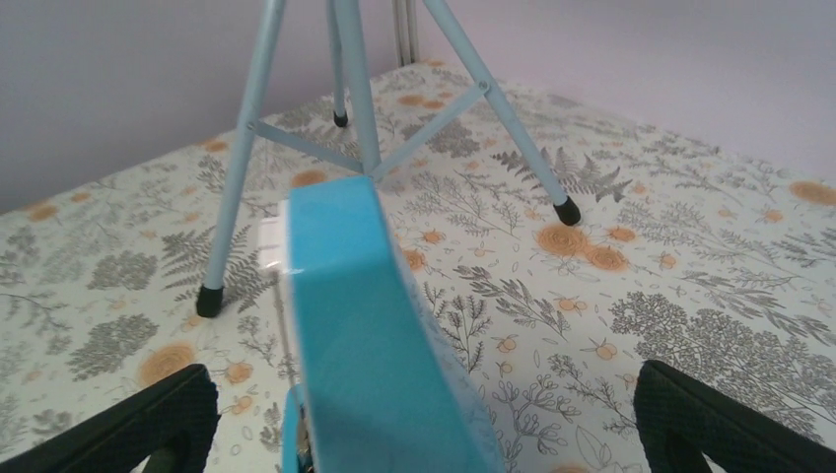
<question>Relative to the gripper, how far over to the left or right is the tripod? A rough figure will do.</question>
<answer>left by 0.07 meters</answer>
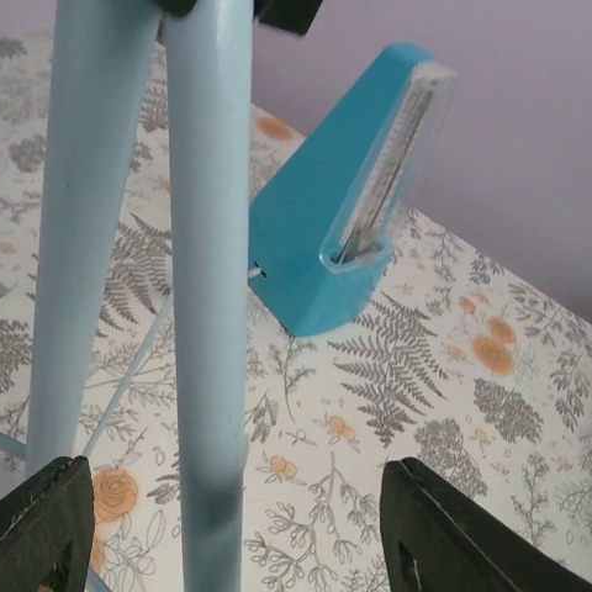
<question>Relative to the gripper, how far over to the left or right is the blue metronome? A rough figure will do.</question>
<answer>right by 0.06 meters</answer>
